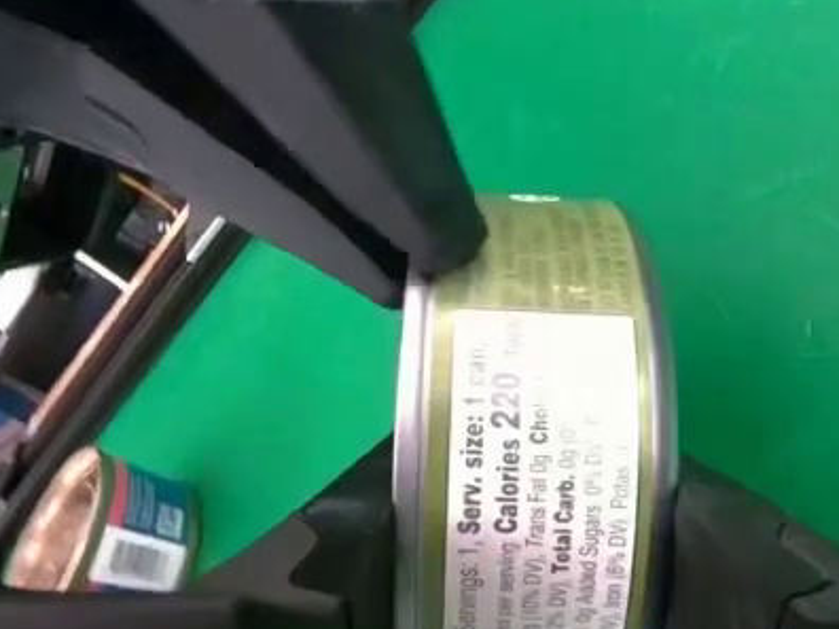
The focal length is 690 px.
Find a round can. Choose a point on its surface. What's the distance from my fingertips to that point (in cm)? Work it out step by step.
Where the fingertips would meet: pixel (527, 454), depth ≈ 11.0 cm
Round can: pixel (534, 469), depth ≈ 8.0 cm
Ahead = object depth - fingertip depth = 8.0 - 11.0 = -3.0 cm
Right of the fingertips ≈ -0.2 cm
Down from the fingertips ≈ -0.3 cm
Straight-line distance = sqrt(ahead^2 + right^2 + down^2) = sqrt((-3.0)^2 + (-0.2)^2 + (-0.3)^2) = 3.0 cm
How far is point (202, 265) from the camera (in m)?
0.403
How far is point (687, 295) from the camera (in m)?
0.157
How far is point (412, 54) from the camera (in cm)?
8.9
